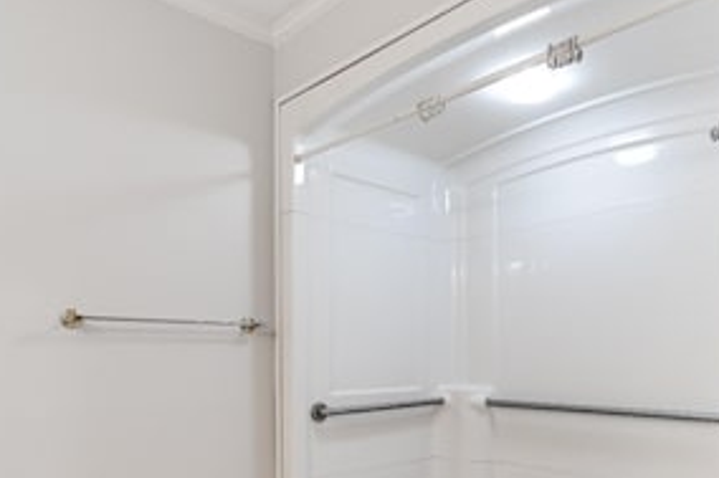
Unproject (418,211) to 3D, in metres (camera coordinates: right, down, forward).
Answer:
(0.33, -0.11, 3.12)

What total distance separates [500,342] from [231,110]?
5.23 ft

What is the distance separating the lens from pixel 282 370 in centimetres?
240

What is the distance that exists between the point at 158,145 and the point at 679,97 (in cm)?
197

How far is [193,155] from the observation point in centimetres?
236

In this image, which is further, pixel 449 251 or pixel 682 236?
pixel 449 251

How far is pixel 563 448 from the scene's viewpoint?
2.48 meters

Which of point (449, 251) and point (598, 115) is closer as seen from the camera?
point (598, 115)

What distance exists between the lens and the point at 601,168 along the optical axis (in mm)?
2587

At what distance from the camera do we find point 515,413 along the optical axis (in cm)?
270

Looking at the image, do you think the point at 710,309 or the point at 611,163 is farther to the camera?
the point at 611,163

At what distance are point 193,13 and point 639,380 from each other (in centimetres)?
224

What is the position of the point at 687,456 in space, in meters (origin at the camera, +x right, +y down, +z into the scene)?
(1.27, 0.84, 2.06)

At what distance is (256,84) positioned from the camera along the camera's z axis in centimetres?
261

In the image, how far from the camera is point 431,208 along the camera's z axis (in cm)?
318

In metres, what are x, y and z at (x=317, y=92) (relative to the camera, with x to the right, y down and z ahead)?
(-0.14, -0.52, 2.42)

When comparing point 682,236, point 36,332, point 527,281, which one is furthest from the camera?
point 527,281

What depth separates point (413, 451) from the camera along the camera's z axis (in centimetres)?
286

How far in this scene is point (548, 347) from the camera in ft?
8.67

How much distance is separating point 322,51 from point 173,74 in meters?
0.55

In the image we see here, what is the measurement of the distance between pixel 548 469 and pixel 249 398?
138 centimetres

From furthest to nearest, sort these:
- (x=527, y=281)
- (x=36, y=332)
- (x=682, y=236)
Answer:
(x=527, y=281), (x=682, y=236), (x=36, y=332)

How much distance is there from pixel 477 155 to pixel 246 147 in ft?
3.99
